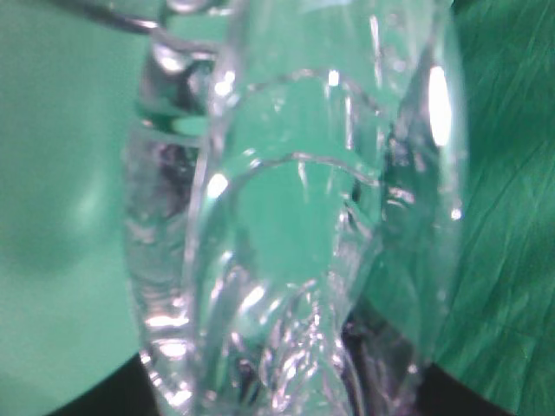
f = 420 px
Q: i need the depth for pixel (532, 112)
Report lengths in millimeters. Answer in JSON.
A: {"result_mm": 423}
Q: Now find how far pixel (43, 123) is from pixel (86, 142). Report lengths in millimeters. Answer in JSON.
A: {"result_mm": 16}
Q: Give the depth of pixel (86, 142) relative to the camera. Report lengths in millimeters. Answer in JSON.
A: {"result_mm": 151}
Q: At what distance from the camera does pixel (43, 123) appear? Report lengths in millimeters. Answer in JSON.
A: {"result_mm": 136}
Q: Check which of pixel (67, 400) and pixel (523, 311) is farther from the camera. Answer in JSON.
A: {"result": "pixel (523, 311)"}
